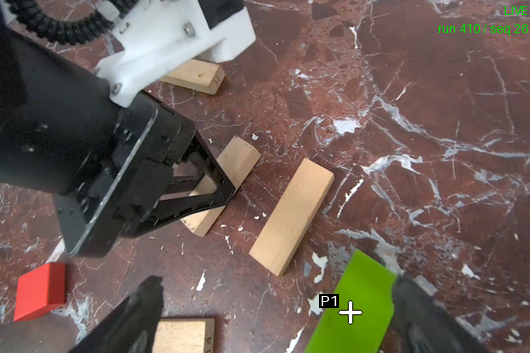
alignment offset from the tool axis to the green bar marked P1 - right by 4.2 cm, down by 5.6 cm
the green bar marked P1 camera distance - 14.3 cm
